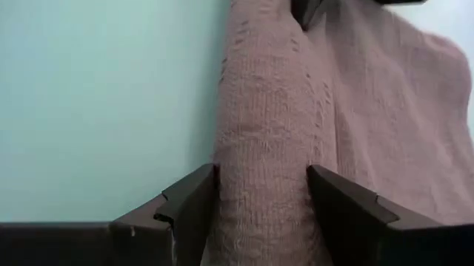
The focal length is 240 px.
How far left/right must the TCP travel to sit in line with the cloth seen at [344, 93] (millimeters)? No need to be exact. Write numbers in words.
Sixty-three millimetres right
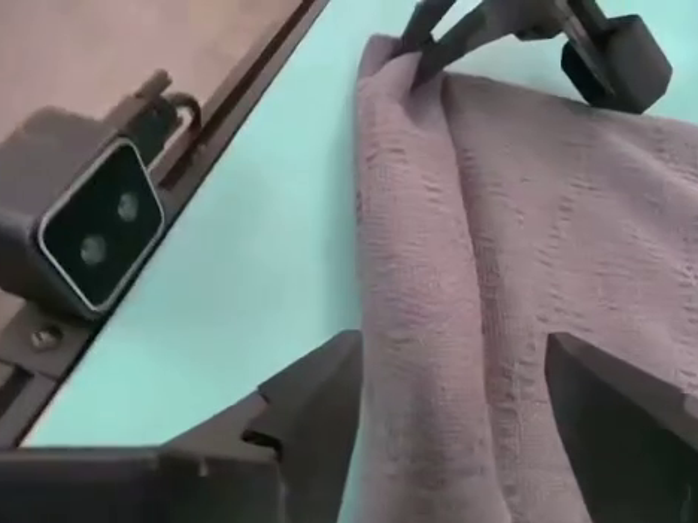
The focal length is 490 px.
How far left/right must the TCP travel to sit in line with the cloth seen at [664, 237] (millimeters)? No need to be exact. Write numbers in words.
One hundred nineteen millimetres right
